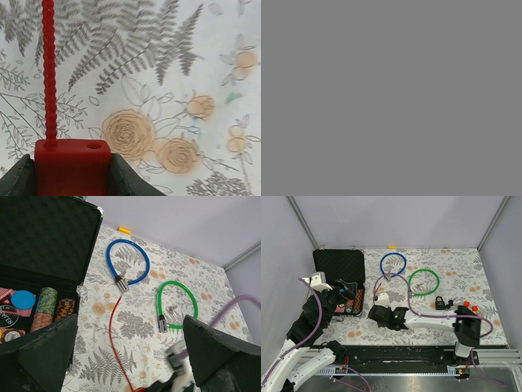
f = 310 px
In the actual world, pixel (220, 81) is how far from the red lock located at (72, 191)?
15.0 centimetres
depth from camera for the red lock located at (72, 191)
12.9 centimetres
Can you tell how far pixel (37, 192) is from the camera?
12.6 centimetres
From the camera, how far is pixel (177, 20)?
23.5 centimetres
